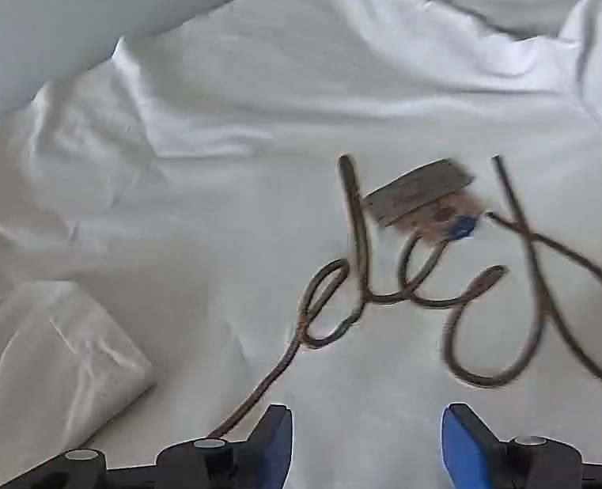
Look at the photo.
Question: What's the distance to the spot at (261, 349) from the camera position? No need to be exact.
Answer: Its depth is about 23cm.

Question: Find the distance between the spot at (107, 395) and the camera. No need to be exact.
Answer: Roughly 23cm from the viewpoint.

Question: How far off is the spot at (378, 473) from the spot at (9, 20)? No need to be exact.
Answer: Somewhere around 54cm.

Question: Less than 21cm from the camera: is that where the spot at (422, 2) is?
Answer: no

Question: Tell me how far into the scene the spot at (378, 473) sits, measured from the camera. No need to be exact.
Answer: That's 17cm.

